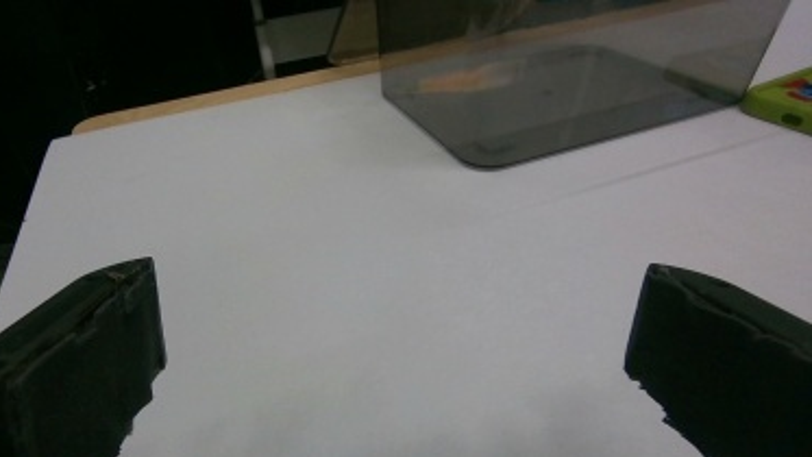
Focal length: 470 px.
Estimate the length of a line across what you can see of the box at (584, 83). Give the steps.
Real size ≈ 25.6 cm
Endpoints: (382, 83), (749, 83)
Size in the image = 749 - 382 = 367 px
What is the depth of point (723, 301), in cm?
7.2
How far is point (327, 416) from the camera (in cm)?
17.4
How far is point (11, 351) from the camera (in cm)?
5.7
